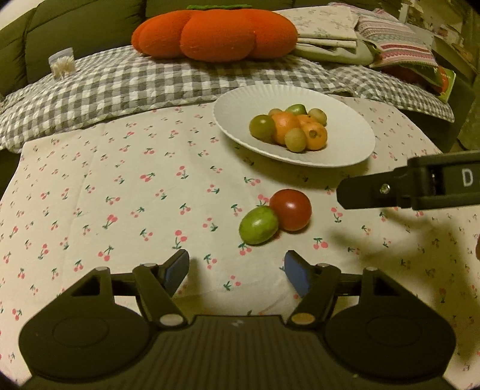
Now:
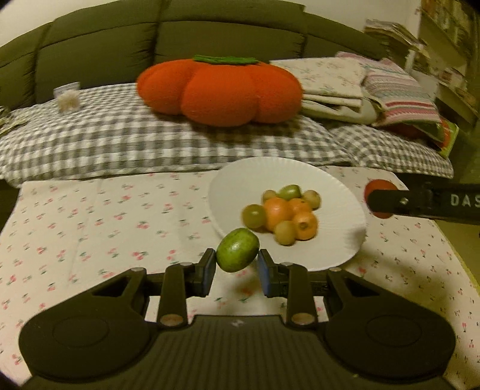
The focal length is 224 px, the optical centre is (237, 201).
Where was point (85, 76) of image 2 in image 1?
[77, 48]
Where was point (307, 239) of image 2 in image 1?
[317, 150]
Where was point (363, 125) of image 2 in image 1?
[360, 66]
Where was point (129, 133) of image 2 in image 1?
[129, 77]
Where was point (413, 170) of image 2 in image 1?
[414, 108]
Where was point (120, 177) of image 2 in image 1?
[122, 118]
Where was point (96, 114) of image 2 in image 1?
[93, 70]
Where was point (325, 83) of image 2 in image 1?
[318, 27]
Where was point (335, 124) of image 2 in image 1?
[333, 65]
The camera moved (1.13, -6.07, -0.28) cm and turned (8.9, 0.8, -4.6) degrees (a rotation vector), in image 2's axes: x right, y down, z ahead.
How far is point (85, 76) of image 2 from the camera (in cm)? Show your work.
In image 1: (77, 48)
Lens distortion: too large to triangulate
Estimated depth ~ 60.5 cm
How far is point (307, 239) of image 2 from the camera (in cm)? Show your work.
In image 1: (317, 150)
Lens distortion: too large to triangulate
Estimated depth ~ 26.2 cm
